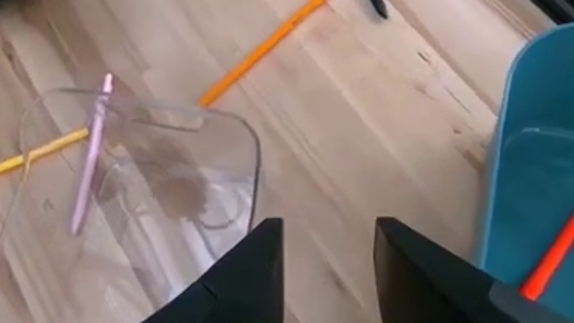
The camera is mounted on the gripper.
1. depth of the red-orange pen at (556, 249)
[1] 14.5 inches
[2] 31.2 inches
[1]
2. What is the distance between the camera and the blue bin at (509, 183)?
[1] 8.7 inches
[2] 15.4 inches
[2]
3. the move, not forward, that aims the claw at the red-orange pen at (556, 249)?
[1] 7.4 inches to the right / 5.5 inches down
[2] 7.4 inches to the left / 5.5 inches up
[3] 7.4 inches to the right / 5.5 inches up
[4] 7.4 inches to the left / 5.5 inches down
[1]
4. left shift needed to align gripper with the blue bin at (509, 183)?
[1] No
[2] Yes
[1]
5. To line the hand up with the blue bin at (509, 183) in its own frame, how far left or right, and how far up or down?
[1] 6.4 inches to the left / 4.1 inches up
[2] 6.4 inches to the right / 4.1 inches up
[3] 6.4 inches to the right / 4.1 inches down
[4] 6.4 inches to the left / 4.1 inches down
[3]
